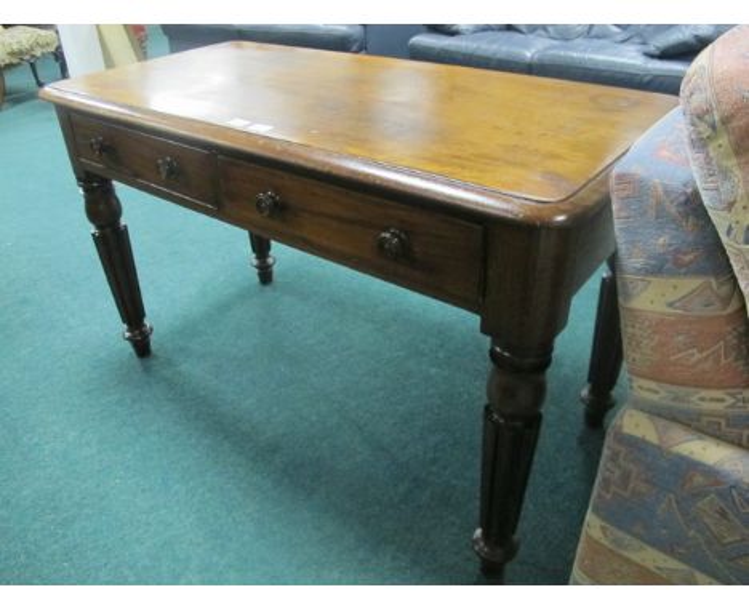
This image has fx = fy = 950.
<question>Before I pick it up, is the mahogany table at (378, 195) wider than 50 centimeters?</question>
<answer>yes</answer>
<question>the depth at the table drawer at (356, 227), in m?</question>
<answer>roughly 1.671 meters</answer>
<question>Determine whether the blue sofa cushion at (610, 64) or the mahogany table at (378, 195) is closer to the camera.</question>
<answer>the mahogany table</answer>
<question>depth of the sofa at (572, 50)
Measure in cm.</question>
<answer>roughly 340.3 centimeters</answer>
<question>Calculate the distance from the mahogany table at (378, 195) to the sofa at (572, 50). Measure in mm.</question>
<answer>roughly 2060 millimeters</answer>
